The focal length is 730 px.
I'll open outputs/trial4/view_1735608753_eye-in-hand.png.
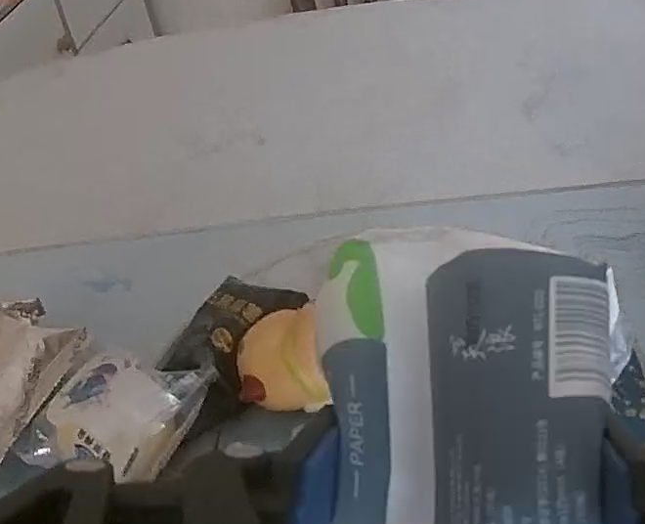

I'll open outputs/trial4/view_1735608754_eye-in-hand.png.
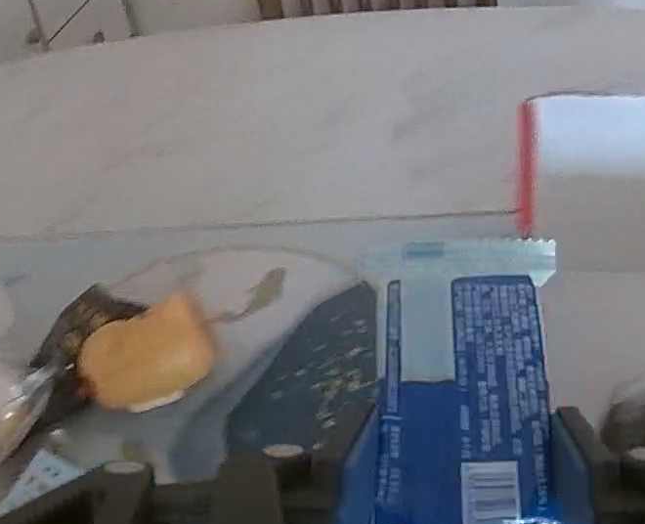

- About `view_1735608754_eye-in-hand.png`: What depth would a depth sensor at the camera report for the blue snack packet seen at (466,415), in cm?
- Estimated at 13.6 cm.
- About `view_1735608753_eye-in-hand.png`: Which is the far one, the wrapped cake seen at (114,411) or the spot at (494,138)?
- My answer is the spot at (494,138).
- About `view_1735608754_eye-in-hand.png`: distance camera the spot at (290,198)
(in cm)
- 48.3 cm, roughly.
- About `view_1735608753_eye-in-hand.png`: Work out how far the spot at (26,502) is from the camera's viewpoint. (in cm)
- 8.3 cm or so.
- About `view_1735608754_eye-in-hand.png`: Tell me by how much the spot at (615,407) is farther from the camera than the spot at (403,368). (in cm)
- 16.4 cm.
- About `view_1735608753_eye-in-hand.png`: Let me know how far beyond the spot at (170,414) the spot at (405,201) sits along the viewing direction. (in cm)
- 13.1 cm more distance.
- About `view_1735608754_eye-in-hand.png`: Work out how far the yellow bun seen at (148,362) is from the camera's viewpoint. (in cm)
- Depth: 34.8 cm.
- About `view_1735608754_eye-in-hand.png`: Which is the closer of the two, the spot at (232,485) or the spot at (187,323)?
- The spot at (232,485) is closer to the camera.
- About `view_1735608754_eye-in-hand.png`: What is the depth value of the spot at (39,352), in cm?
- The spot at (39,352) sits about 38.9 cm away.
